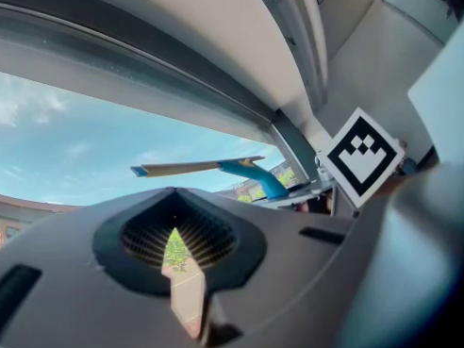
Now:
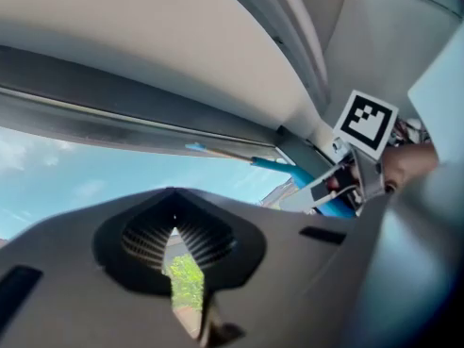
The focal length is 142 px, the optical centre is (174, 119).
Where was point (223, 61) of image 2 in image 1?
[253, 54]
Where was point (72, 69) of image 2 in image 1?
[167, 39]
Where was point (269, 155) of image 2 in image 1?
[265, 130]
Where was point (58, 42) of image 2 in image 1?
[163, 19]
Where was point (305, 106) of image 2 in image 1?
[301, 98]
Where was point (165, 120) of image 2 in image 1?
[212, 83]
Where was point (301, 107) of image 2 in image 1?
[298, 98]
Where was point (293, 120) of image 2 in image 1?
[290, 107]
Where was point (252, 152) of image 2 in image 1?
[250, 123]
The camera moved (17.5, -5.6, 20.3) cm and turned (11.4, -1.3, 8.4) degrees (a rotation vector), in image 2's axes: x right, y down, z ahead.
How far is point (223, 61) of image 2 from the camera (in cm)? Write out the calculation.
In image 1: (253, 54)
Lens distortion: too large to triangulate
Estimated depth ~ 37.1 cm
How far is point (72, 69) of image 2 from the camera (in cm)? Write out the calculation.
In image 1: (167, 39)
Lens distortion: too large to triangulate
Estimated depth ~ 25.6 cm
